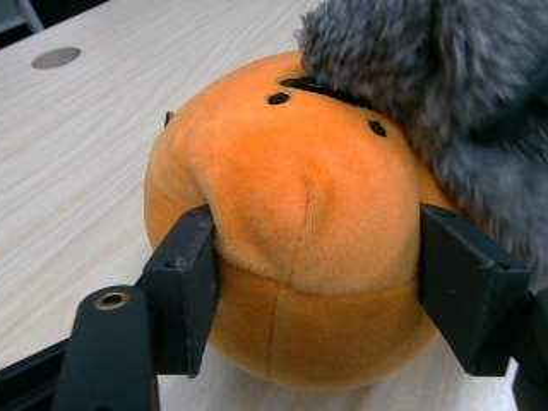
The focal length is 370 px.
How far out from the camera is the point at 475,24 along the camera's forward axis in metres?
0.090

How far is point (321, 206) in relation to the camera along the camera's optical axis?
8.0 cm

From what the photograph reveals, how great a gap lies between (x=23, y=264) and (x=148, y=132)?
12.4 cm

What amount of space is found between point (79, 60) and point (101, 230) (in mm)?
249

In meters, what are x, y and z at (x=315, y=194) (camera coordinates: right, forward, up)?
(0.009, 0.080, 0.002)

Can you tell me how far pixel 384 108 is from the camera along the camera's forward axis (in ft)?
0.354

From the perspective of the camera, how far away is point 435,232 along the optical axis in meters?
0.081

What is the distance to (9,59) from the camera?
40.3 cm

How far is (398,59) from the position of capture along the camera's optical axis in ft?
0.326

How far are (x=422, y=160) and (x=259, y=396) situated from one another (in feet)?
0.375

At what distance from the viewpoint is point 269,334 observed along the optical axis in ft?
0.281

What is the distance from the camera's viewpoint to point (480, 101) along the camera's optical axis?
95 millimetres

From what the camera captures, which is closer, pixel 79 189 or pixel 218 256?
pixel 218 256

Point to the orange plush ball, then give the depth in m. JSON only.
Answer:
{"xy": [297, 232], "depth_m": 0.079}

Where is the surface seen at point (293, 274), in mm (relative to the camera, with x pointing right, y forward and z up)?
(4, 80, -15)

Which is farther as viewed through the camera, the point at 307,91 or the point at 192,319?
the point at 307,91

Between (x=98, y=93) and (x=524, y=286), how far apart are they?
35.5cm

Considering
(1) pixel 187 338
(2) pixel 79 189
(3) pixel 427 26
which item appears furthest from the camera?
(2) pixel 79 189
